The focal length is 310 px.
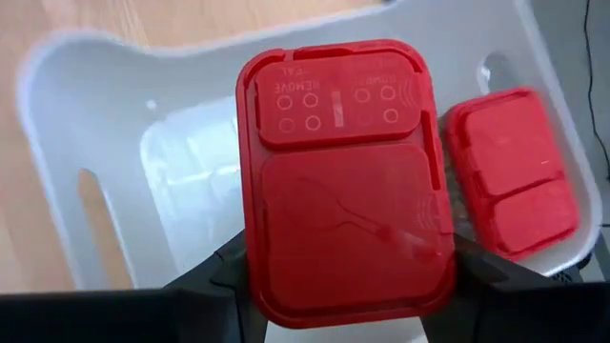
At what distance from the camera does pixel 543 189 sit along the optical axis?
120 millimetres

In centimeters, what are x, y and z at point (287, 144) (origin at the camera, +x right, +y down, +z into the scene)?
(-0.5, -0.7, 7.0)

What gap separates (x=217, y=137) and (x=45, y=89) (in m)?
0.090

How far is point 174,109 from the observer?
17.7cm

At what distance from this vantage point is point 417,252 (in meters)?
0.068

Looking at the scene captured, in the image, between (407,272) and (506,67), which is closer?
(407,272)

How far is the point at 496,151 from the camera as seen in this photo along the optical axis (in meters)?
0.119

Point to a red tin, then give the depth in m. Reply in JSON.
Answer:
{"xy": [345, 176], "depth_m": 0.070}

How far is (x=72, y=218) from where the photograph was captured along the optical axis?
9.6 centimetres

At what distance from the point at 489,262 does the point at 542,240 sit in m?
0.071

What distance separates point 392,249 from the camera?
6.8 cm

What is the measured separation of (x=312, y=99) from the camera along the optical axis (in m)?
0.071

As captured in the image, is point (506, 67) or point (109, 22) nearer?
point (506, 67)

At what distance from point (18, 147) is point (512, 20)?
253mm

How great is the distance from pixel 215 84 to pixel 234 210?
7.5 centimetres

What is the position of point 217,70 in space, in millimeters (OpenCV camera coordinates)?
(-54, -61, 183)

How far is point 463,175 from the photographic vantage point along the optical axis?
0.119m

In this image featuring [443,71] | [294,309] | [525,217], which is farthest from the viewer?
[443,71]
